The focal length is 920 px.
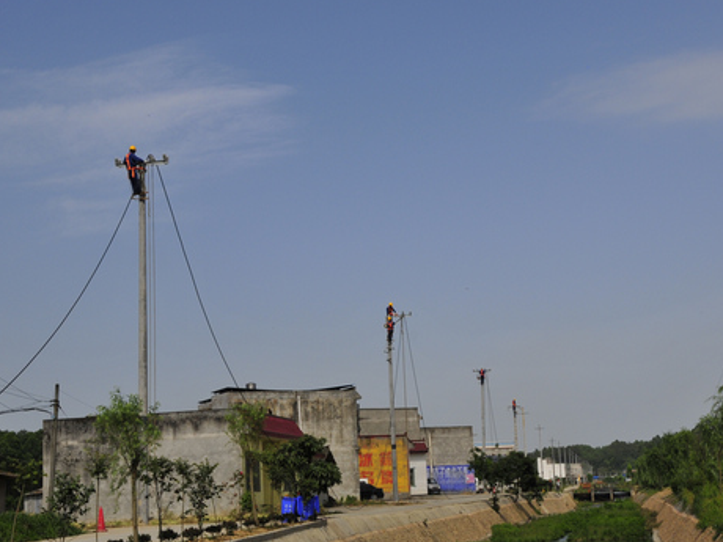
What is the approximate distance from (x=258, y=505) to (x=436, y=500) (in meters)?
30.9

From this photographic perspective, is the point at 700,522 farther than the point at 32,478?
Yes

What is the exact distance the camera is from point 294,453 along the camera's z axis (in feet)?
123

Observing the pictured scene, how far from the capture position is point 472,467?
261 feet

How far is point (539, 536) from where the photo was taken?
56.1 meters

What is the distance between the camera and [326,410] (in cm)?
6731

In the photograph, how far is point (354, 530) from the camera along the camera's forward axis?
38.5 meters

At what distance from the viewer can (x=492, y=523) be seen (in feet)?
206

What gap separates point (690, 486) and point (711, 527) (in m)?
20.9

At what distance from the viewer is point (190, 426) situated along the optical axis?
45038 mm

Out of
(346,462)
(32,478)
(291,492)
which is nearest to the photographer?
(32,478)

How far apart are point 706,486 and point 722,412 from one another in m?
14.3

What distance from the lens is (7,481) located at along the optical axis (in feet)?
158

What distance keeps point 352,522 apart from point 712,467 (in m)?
26.7

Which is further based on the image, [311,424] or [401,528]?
[311,424]

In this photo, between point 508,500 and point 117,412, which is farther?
point 508,500

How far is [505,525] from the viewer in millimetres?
61323

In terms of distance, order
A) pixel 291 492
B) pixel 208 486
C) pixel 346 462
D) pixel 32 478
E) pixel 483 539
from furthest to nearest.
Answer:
1. pixel 346 462
2. pixel 483 539
3. pixel 291 492
4. pixel 208 486
5. pixel 32 478

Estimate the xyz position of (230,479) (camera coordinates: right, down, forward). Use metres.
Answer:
(-6.25, 9.98, 43.98)

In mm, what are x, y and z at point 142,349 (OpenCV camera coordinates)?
(-7685, 2764, 32505)

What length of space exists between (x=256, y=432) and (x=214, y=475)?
32.3 feet

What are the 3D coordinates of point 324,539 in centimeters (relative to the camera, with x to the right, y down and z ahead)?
(-138, 1010, 3451)

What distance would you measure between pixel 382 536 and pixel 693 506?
2119 centimetres
